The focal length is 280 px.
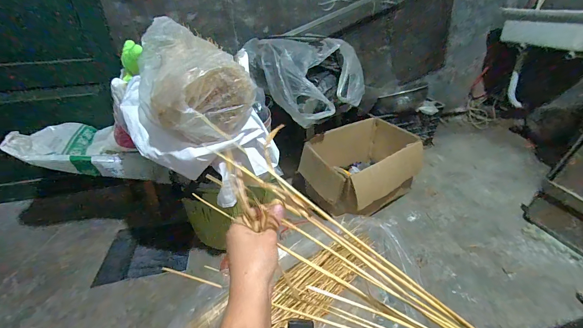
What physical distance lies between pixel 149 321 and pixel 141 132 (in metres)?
0.576

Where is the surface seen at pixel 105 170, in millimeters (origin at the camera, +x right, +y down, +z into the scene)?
(-650, 22, 987)

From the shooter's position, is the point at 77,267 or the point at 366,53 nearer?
the point at 77,267

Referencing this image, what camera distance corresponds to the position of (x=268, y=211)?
37.9cm

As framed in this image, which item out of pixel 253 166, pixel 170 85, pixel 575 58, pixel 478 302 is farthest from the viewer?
pixel 575 58

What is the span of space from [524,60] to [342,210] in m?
1.625

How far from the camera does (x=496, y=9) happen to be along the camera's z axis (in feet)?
5.539

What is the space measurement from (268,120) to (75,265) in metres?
0.887

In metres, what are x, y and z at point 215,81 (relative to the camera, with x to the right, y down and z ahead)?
(-0.169, -0.186, 0.631)

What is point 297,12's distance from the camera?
1.429 m

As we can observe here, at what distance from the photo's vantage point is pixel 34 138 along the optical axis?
1.030 m

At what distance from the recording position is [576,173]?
3.552 ft

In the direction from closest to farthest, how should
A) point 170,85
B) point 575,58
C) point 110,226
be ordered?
1. point 170,85
2. point 110,226
3. point 575,58

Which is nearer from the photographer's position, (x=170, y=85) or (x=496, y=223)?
(x=170, y=85)

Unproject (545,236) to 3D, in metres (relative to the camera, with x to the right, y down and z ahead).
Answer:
(1.043, 0.296, 1.129)

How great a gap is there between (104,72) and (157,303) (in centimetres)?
101.3

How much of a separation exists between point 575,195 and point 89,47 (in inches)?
81.52

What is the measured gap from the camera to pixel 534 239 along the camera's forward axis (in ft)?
3.689

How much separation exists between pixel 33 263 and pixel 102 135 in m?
0.559

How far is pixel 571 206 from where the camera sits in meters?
1.104

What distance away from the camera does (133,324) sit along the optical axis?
2.779ft

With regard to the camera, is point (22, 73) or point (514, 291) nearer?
point (514, 291)

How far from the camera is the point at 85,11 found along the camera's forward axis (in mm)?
1130
